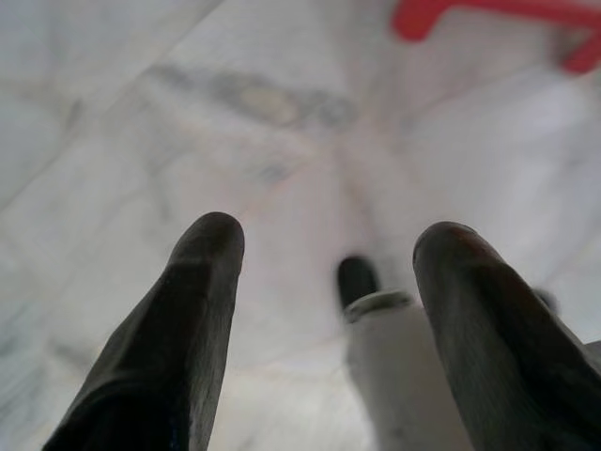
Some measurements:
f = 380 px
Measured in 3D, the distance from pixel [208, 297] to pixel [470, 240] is 6.0cm.
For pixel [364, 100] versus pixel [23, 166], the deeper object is pixel [23, 166].
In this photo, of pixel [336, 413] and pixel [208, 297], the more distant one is pixel [336, 413].
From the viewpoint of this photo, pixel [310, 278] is 64.2cm away.
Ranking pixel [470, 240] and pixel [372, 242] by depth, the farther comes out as pixel [372, 242].
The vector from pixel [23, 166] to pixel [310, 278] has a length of 64.4cm.
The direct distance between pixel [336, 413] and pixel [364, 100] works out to 53.5cm.
